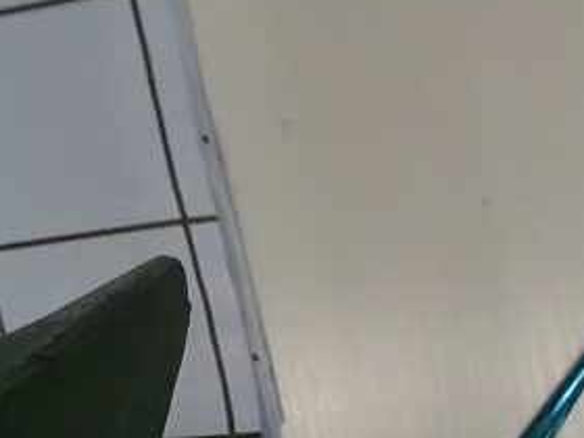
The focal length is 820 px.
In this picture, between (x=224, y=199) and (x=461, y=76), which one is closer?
(x=461, y=76)

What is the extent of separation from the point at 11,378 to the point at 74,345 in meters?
0.013

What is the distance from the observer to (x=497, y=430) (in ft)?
0.950

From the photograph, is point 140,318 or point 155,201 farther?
point 155,201

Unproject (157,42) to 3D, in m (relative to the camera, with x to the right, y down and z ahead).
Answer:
(-0.045, -0.060, 0.286)

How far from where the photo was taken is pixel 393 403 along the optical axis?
0.977 ft

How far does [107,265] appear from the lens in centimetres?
31.3

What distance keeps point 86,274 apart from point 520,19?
18.1 centimetres

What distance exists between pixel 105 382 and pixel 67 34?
0.663ft

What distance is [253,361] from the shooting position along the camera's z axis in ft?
1.008

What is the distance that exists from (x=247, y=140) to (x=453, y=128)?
0.235ft

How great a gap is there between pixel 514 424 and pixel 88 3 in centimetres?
20.9

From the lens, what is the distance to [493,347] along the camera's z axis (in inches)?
11.10

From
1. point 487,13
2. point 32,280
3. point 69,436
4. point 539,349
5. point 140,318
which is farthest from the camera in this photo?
point 32,280

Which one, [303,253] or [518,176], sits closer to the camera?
[518,176]

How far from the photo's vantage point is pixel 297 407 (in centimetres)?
30.9

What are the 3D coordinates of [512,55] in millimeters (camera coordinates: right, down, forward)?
(71, -53, 255)

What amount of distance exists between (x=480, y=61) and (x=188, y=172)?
10.9cm

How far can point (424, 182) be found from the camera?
27.4 centimetres

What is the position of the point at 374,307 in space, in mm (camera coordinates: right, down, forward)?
(30, 31, 290)

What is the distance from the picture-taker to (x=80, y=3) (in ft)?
0.952

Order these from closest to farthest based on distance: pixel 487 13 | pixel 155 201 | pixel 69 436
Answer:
pixel 69 436
pixel 487 13
pixel 155 201

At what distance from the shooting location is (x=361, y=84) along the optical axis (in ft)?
0.889
